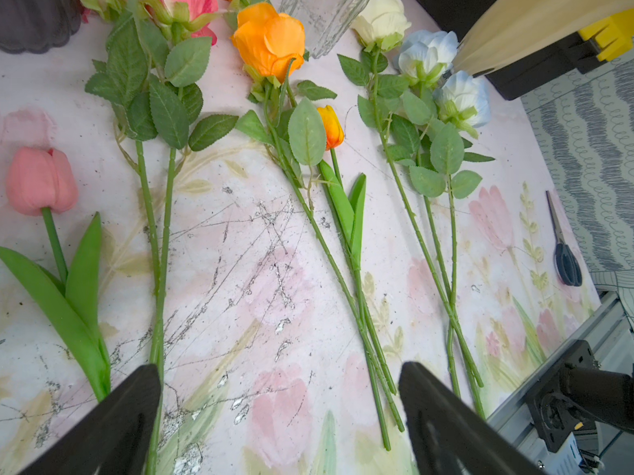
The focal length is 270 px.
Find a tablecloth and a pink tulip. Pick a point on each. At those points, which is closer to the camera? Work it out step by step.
Tablecloth: at (253, 262), depth ≈ 25.7 cm
Pink tulip: at (39, 181), depth ≈ 17.5 cm
Comparison: 17.5 < 25.7
Closer: pink tulip
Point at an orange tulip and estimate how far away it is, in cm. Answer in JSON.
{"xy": [331, 126], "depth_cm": 29.2}
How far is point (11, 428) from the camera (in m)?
0.170
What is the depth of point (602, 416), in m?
0.345
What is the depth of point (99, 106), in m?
0.231
